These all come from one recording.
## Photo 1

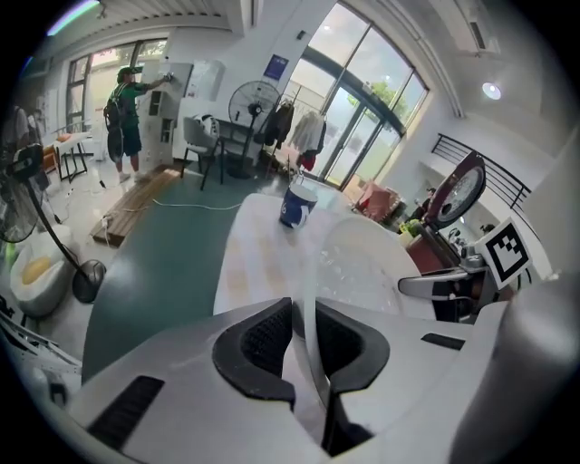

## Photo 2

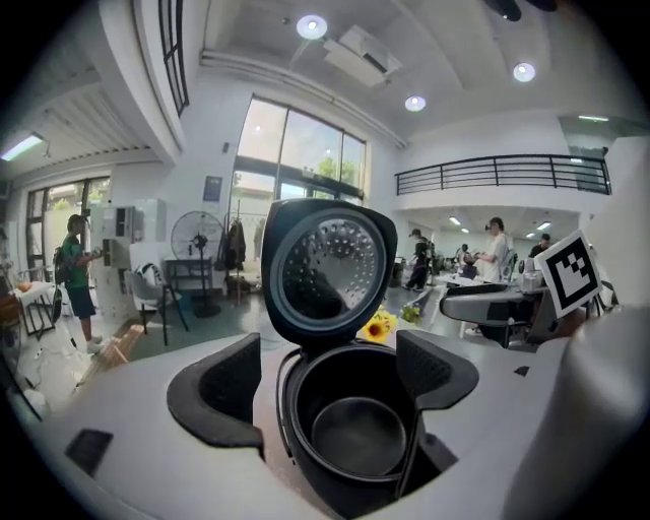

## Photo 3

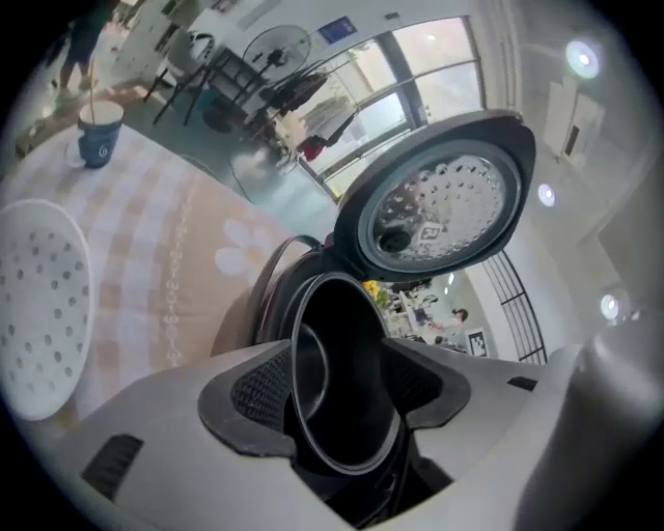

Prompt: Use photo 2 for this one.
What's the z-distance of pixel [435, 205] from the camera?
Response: 3.78 m

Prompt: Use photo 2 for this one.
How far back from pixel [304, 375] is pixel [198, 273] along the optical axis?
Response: 1.88 m

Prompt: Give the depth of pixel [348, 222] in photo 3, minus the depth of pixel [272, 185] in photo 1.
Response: -2.10 m

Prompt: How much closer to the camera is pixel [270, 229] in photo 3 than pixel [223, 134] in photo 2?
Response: 1.66 m

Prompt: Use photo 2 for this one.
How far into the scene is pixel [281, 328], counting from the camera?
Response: 0.24 m

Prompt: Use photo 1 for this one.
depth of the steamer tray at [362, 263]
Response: 0.16 m

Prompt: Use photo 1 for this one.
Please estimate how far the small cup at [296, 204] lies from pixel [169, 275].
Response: 0.99 m

